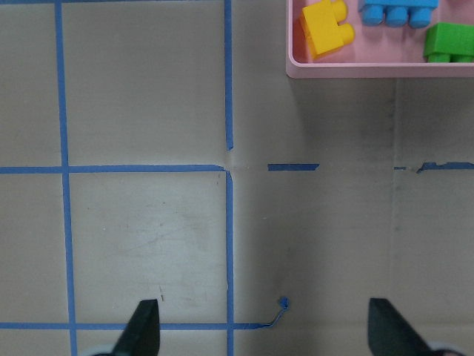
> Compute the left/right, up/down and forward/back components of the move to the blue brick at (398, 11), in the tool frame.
193 millimetres right, 242 millimetres up, 317 millimetres forward
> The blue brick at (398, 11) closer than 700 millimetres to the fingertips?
yes
